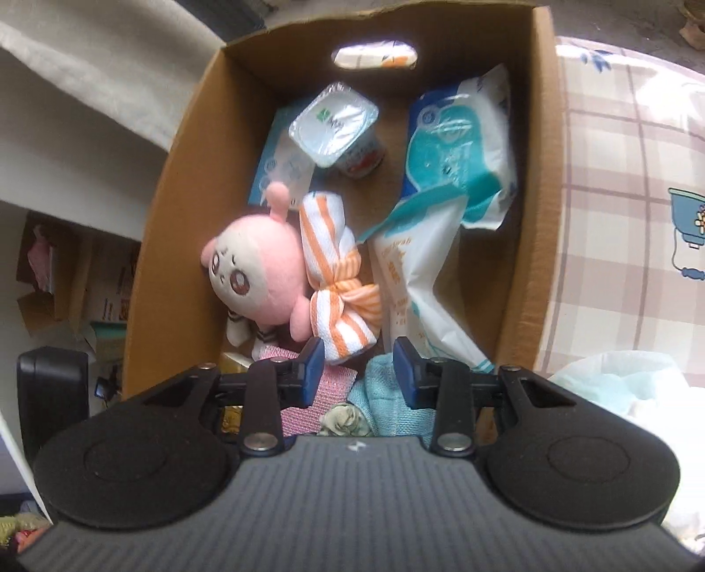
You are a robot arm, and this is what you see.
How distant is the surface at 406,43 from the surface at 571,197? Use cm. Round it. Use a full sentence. Measured point to point, the surface at 571,197 and the surface at 406,43 are 19 cm apart.
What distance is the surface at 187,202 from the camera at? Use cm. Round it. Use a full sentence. The camera is separated from the surface at 187,202 by 28 cm.
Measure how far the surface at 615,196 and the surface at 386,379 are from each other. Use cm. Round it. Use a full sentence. The direct distance between the surface at 615,196 and the surface at 386,379 works out to 24 cm.
